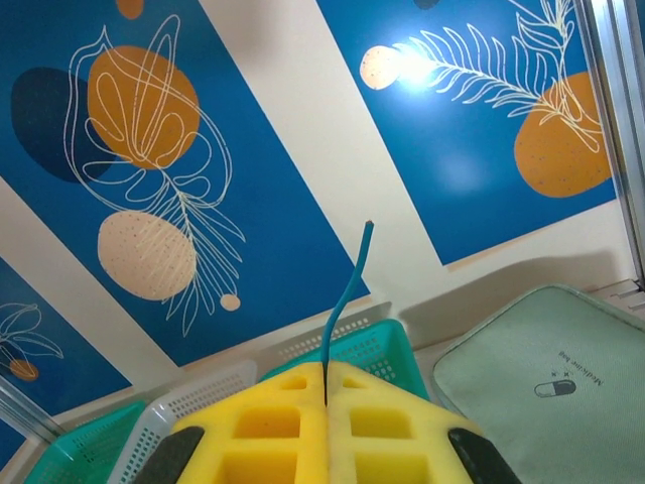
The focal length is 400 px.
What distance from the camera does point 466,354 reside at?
19.97 inches

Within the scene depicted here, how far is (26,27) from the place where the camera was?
501mm

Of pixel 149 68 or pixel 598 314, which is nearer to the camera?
pixel 598 314

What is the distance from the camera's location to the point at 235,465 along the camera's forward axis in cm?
6.1

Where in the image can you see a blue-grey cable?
(348, 287)

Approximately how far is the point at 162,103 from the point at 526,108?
0.476 m

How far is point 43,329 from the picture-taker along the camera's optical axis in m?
0.756

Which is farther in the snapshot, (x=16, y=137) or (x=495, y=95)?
(x=16, y=137)

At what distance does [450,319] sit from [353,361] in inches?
7.17

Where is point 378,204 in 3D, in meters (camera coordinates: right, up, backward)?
(0.084, 0.055, -0.578)

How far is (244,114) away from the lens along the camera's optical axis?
531 millimetres

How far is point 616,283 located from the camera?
60.9 centimetres

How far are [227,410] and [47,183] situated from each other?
68.2 centimetres

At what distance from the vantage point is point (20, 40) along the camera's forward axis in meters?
0.509

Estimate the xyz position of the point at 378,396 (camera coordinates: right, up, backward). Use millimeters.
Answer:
(11, -29, -74)

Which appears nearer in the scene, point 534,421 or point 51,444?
point 534,421

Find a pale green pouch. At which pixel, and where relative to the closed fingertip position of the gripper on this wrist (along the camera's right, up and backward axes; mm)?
[544,374], offset (248, -114, -342)

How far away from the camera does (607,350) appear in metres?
0.420

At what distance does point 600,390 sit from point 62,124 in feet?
2.424
